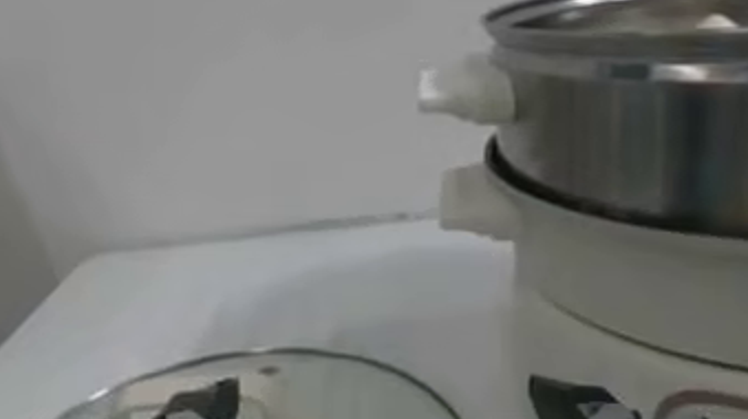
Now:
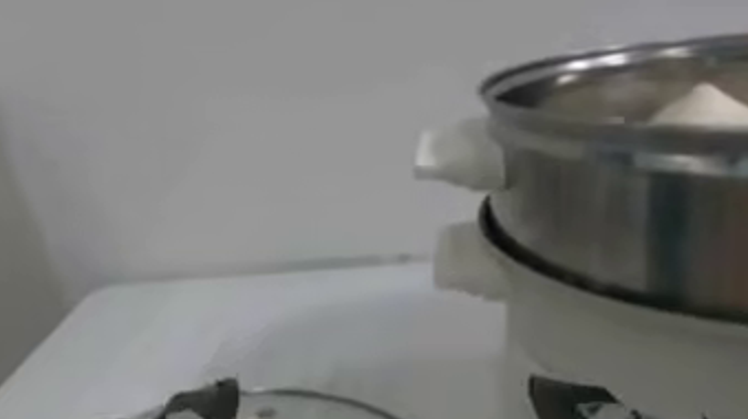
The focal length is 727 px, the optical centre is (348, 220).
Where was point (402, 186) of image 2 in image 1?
[404, 136]
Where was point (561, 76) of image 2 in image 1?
[567, 12]
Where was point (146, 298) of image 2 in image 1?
[138, 265]
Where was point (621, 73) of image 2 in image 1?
[629, 9]
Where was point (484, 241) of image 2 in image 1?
[492, 178]
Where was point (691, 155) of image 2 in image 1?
[711, 64]
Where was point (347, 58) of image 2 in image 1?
[337, 10]
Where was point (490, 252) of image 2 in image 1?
[499, 188]
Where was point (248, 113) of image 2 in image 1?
[236, 71]
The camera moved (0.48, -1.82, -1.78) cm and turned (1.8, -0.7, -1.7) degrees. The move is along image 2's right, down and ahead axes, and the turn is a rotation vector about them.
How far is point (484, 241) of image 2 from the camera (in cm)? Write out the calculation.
In image 1: (492, 178)
Lens distortion: small
With the camera's turn undone = (492, 178) rotated by (-1.8, 0.7, 1.7) degrees = (502, 205)
Shift in y = 205 - 241 = -36 px
Pixels from centre = 205 - 220 = -15 px
Depth = (focal length * move down - pixels from centre * move ahead) / shift = (727 * (-1.82) - (-15) * (-1.78)) / (-36) = (-1323.14 - 26.7) / (-36) = -1349.84 / (-36) = 37.5 cm
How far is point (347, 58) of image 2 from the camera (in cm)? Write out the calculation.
In image 1: (337, 10)
Lens distortion: small
With the camera's turn undone = (337, 10) rotated by (-1.8, 0.7, 1.7) degrees = (352, 34)
Shift in y = 34 - 58 = -24 px
Pixels from centre = 34 - 220 = -186 px
Depth = (focal length * move down - pixels from centre * move ahead) / shift = (727 * (-1.82) - (-186) * (-1.78)) / (-24) = (-1323.14 - 331.08) / (-24) = -1654.22 / (-24) = 68.9 cm
